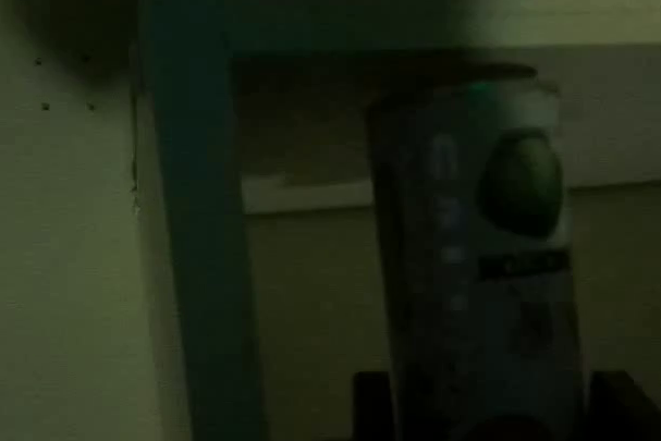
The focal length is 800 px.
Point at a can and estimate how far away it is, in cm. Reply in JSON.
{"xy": [474, 224], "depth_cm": 14.9}
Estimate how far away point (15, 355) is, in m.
0.50
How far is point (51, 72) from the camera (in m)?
0.49
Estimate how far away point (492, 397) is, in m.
0.15
